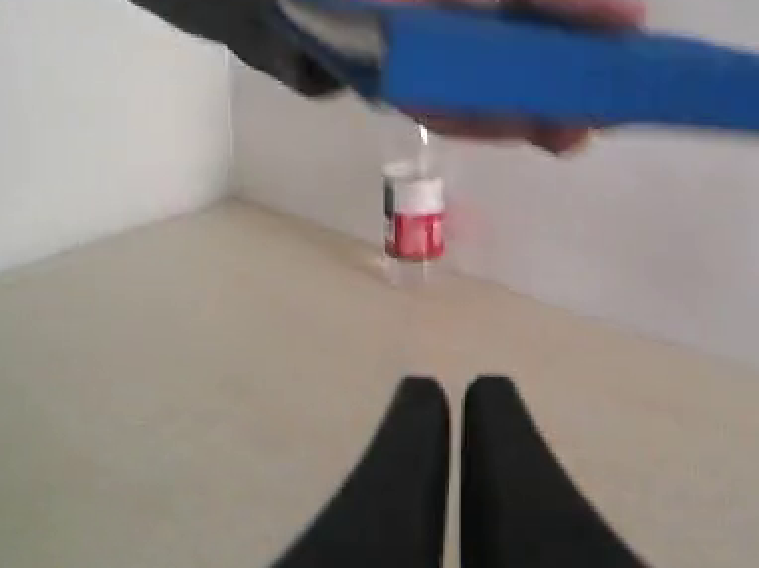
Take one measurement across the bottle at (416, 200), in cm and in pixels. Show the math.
True size ≈ 6.1 cm
Opposite edges: (385, 201), (444, 200)
Apparent size = √((444 - 385)² + (201 - 200)²) = 59 px
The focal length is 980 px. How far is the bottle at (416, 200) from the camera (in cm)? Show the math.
Distance from the camera = focal length · true size / apparent size = 980 · 6.1 / 59 = 101.3 cm
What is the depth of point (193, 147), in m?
1.243
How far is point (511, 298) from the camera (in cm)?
100.7
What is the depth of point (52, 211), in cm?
111.9
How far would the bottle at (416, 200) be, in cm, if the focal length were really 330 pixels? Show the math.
Distance from the camera = focal length · true size / apparent size = 330 · 6.1 / 59 = 34.1 cm
